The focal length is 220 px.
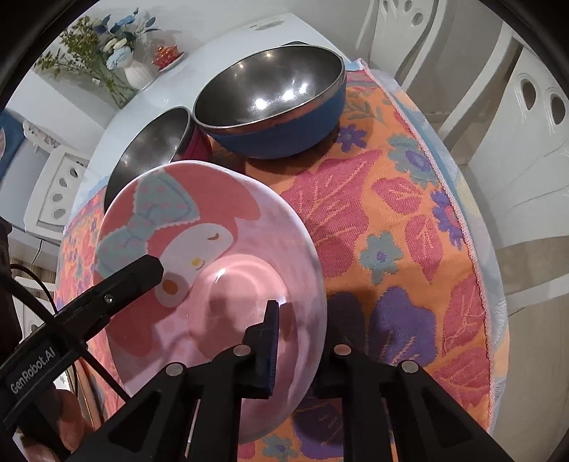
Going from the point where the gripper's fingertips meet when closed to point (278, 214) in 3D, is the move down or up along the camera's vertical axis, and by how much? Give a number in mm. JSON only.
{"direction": "up", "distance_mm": 53}

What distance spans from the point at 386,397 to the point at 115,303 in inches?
5.15

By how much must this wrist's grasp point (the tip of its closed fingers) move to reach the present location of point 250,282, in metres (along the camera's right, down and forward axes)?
(-0.026, -0.016, 0.017)

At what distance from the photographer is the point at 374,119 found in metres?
0.154

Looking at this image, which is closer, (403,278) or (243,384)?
(243,384)

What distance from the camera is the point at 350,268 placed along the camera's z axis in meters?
0.129

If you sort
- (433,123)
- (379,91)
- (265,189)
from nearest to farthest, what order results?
(265,189) → (379,91) → (433,123)

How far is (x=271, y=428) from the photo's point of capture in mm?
65

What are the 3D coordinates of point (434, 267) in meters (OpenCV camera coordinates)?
(0.090, 0.009, 0.111)

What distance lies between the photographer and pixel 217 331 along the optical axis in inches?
5.66

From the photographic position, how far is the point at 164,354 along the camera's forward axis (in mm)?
125

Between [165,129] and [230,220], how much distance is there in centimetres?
13.5

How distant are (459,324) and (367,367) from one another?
82 mm

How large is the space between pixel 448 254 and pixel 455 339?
0.053 meters

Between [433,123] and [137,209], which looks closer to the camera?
[137,209]

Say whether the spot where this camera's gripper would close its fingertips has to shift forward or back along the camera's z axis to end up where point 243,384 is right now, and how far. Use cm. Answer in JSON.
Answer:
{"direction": "back", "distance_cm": 6.4}

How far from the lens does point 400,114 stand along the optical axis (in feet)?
0.483

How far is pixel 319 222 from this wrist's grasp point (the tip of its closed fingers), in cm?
6.3

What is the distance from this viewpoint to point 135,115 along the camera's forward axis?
401 millimetres

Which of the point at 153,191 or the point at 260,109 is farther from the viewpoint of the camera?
the point at 260,109

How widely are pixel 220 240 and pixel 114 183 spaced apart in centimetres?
14.9

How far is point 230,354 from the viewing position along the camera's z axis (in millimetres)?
75

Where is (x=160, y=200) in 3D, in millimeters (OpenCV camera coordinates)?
(-76, -32, 115)

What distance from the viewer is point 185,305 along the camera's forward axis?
153 millimetres

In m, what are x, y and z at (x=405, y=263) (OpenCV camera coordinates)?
(0.072, 0.007, 0.118)

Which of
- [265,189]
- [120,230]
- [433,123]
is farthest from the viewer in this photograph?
[433,123]

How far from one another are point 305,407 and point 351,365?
7.4cm
